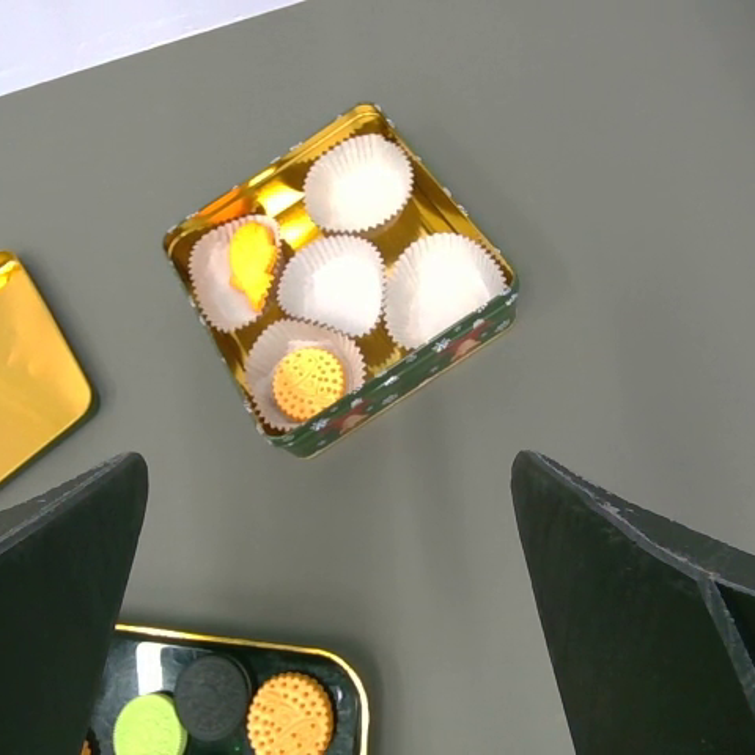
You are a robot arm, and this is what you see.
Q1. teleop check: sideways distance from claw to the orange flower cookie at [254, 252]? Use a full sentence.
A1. The horizontal offset in the image from the tool tip to the orange flower cookie at [254, 252] is 5.5 cm left.

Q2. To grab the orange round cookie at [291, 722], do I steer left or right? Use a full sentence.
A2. Relative to the end effector, the orange round cookie at [291, 722] falls on the left.

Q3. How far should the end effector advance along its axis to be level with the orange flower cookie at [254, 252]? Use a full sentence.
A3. In the pointing direction, the distance still to close between the jaws and the orange flower cookie at [254, 252] is 25.3 cm.

